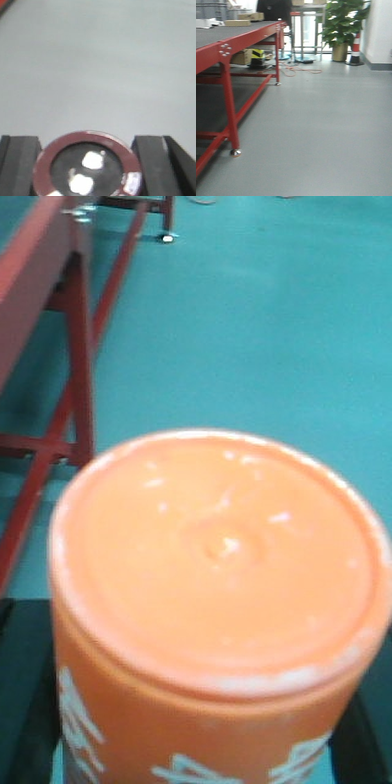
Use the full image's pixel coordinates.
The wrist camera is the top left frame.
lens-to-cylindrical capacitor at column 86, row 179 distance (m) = 0.11
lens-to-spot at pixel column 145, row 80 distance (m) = 1.81
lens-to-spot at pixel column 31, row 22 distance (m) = 2.16
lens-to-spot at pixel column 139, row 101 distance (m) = 1.69
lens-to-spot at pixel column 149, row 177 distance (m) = 0.11
